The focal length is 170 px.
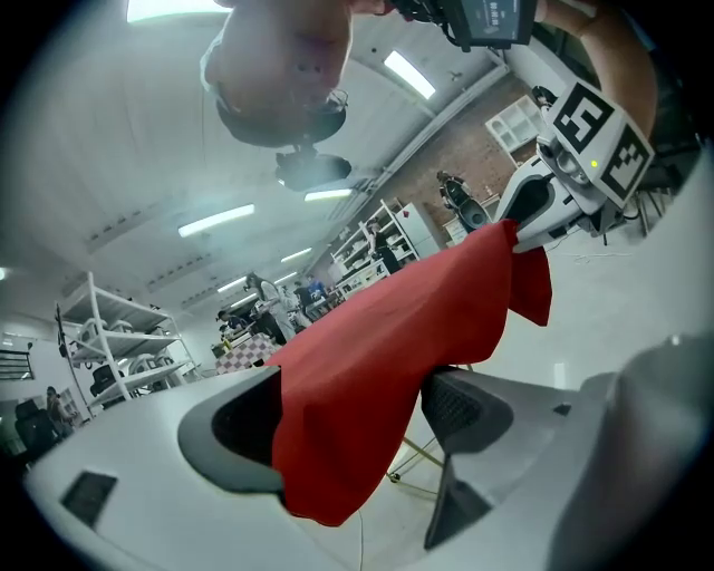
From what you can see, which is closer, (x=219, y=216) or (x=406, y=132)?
(x=219, y=216)

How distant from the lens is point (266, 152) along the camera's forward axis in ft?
6.216

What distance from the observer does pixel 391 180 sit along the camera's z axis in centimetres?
391.3

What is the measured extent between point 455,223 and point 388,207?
1817mm

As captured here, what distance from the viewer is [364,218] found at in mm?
5068

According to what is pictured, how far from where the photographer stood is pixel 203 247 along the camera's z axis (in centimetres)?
275.4

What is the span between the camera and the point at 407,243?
3.880m

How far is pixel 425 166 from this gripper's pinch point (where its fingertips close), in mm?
4405

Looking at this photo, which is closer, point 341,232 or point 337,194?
point 337,194

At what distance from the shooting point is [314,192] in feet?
9.919

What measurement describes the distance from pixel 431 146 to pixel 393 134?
88.1 centimetres

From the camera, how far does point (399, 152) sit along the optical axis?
3.547m

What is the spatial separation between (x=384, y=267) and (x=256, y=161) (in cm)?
256.2

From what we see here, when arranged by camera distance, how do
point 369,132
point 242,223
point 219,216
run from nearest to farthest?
point 219,216 < point 369,132 < point 242,223

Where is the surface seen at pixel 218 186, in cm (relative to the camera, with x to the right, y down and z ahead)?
(-197.1, -139.8, 184.1)

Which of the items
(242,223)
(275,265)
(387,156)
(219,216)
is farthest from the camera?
(275,265)

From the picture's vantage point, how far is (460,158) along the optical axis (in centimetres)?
263.5

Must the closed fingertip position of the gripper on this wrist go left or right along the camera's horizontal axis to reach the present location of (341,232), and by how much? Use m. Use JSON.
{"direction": "left", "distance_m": 0.399}

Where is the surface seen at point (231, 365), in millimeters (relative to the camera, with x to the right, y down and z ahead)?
(-1370, 929, 1523)

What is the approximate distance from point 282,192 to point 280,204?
398 mm

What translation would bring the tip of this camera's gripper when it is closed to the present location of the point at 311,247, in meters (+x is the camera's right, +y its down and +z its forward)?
(-1.491, -1.317, 5.647)

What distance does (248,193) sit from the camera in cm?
239.5

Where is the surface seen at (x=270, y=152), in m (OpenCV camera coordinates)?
(-1.218, -1.917, 1.939)

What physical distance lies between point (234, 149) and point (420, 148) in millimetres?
3642

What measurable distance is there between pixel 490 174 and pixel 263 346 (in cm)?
473.0

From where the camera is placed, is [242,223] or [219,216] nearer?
[219,216]
